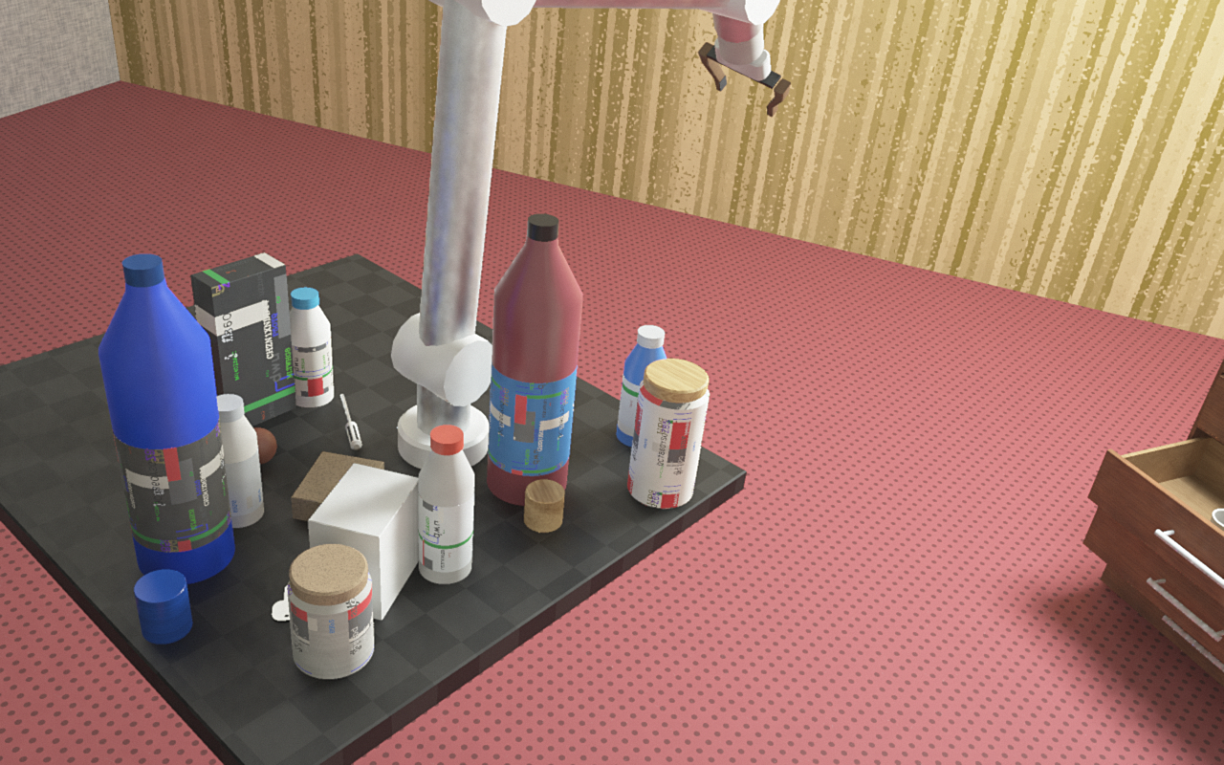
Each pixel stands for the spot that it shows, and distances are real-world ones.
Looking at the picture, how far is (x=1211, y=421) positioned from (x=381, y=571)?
6.074ft

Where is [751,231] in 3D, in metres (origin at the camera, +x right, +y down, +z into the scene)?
(0.504, -0.546, 3.846)

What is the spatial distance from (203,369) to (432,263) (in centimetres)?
26.1

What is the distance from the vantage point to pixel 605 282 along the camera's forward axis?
3.386m

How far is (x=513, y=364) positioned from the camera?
1.048m

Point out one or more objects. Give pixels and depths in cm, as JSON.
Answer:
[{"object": "box", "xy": [249, 333], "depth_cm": 115.3}, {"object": "cylinder", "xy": [163, 606], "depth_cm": 90.5}]

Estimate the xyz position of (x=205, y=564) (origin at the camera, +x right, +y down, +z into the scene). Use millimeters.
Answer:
(-379, 170, 990)

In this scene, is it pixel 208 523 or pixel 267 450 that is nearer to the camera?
pixel 208 523

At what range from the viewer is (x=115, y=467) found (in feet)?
3.696

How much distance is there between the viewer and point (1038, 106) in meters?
3.332

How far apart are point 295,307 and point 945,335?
8.259ft

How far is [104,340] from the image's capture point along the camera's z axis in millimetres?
880

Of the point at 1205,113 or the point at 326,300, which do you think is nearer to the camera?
the point at 326,300

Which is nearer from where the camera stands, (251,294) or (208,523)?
(208,523)

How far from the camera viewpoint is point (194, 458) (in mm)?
929

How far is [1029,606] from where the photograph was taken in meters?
2.259

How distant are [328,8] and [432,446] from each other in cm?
358.8

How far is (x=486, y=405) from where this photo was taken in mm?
1292
